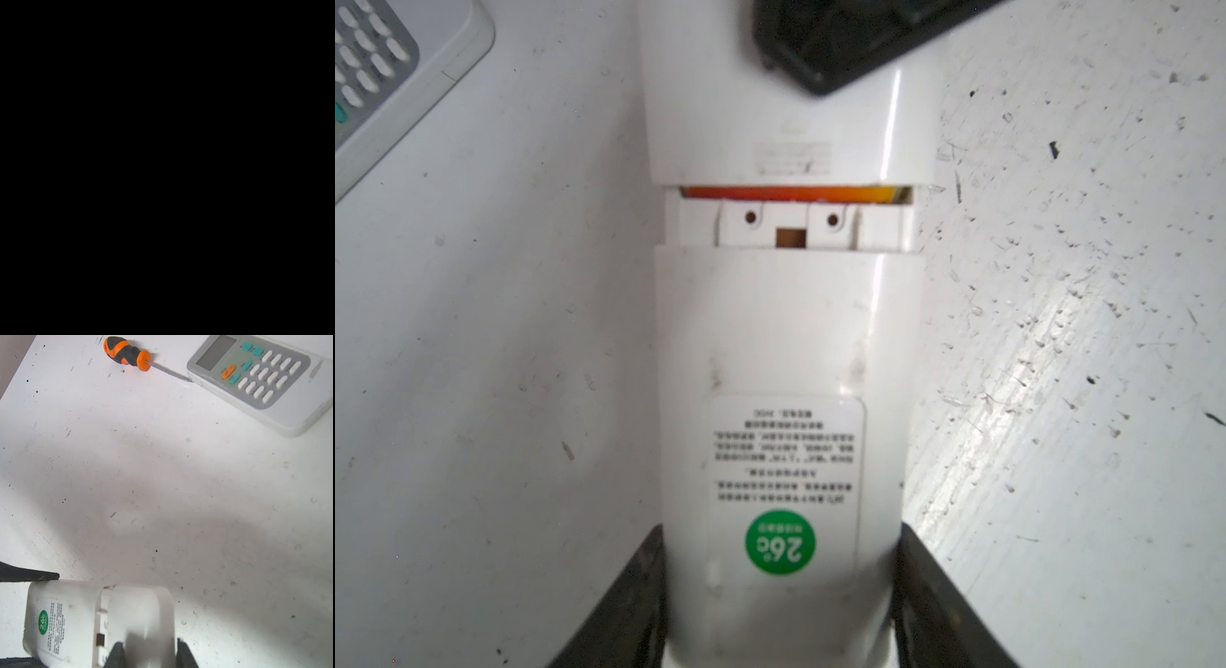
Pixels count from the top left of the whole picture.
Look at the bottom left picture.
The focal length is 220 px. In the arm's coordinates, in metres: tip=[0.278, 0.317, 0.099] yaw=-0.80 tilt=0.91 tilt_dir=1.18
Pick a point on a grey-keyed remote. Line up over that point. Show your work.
Grey-keyed remote: at (270, 382)
Going straight down, the gripper lands at: (148, 652)
Offset right in the image ≈ 0.077 m
Offset up in the image ≈ 0.179 m
Image right, in the arm's axes = (cos(yaw), sin(yaw)) = (cos(-0.80), sin(-0.80)) = (0.697, -0.717)
Image up, in the arm's axes = (-sin(yaw), cos(yaw)) = (0.717, 0.697)
Move = offset right · image right + offset up · image up = 0.077 · (0.697, -0.717) + 0.179 · (0.717, 0.697) = (0.182, 0.070) m
Goal = tip + move = (0.278, 0.317) + (0.182, 0.070) = (0.460, 0.387) m
Length of the move = √(0.182² + 0.070²) = 0.195 m
Lined up already (within 0.02 m)? 0.195 ≥ 0.02, so no
